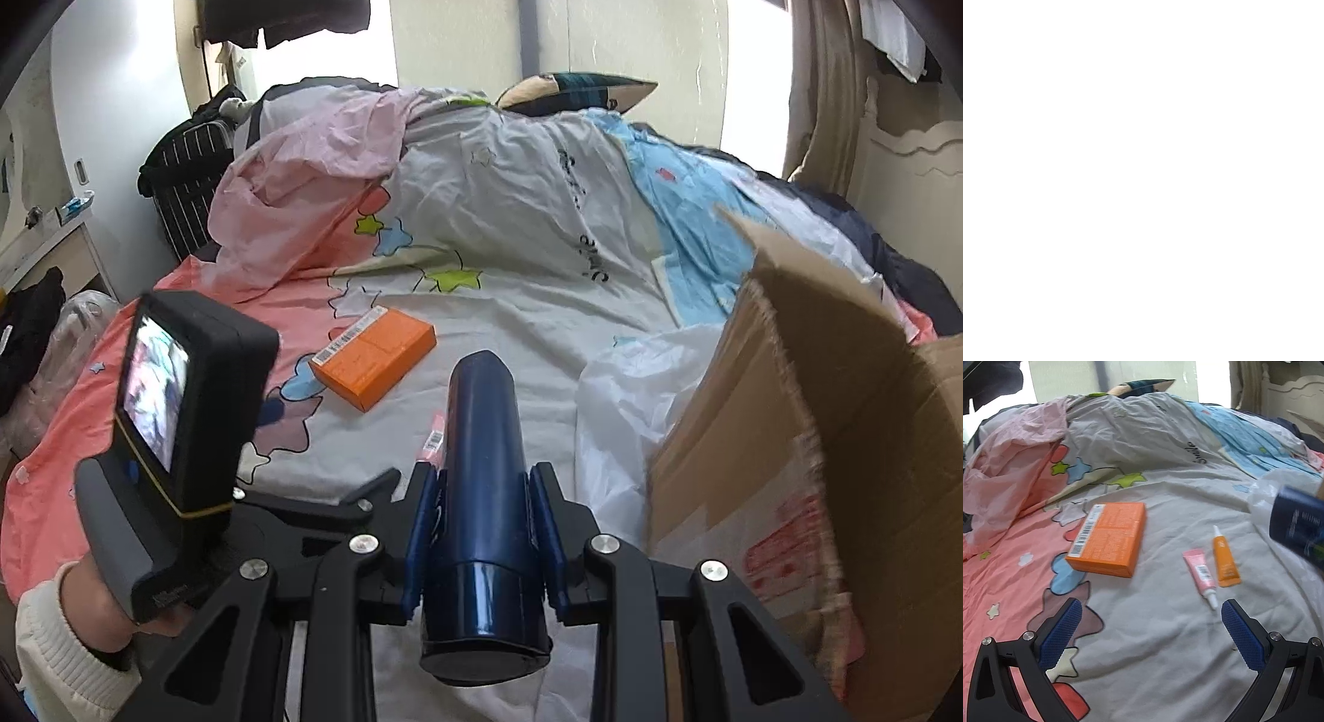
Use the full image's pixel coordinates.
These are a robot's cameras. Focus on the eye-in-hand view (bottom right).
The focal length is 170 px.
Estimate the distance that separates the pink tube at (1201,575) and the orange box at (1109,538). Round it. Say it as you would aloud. Eleven centimetres
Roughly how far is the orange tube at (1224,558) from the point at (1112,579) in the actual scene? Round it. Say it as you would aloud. Twelve centimetres
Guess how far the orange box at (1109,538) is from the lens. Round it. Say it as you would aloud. Nineteen centimetres
